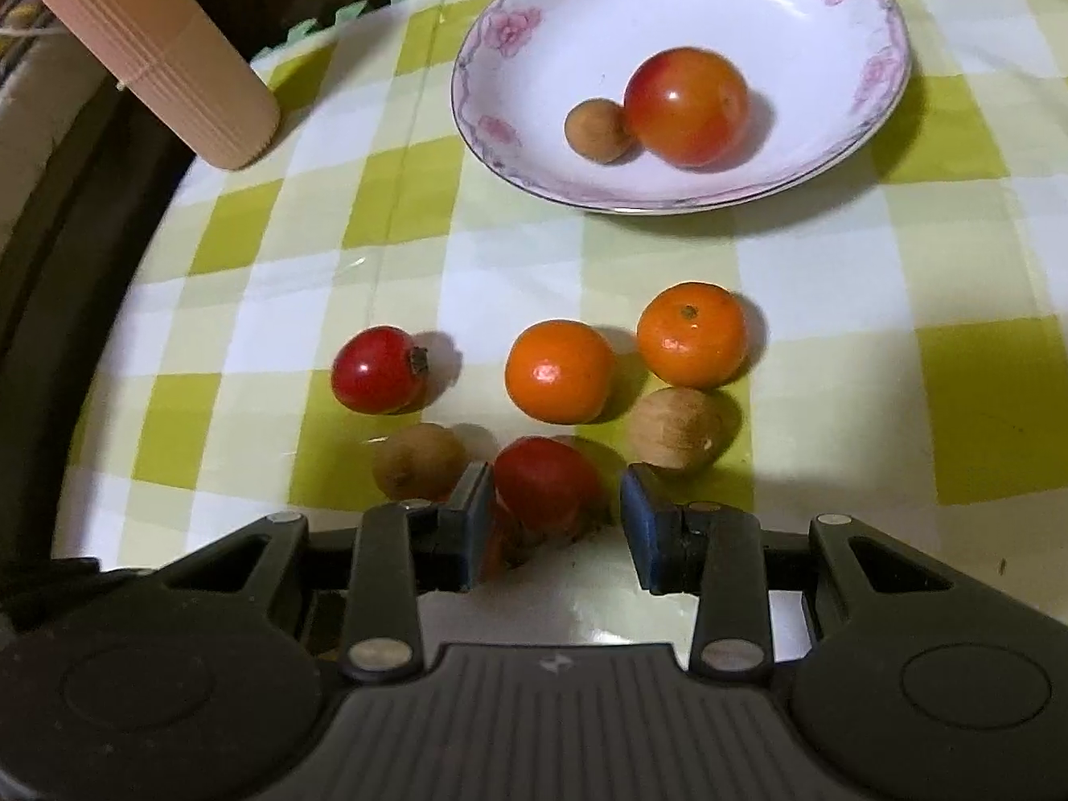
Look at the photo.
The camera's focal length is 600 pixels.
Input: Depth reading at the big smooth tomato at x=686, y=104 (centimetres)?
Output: 18.3 centimetres, roughly.
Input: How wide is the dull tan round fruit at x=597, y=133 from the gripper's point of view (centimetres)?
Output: Close to 2.2 centimetres.
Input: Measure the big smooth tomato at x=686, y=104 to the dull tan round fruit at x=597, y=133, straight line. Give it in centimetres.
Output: It comes to 3.7 centimetres.
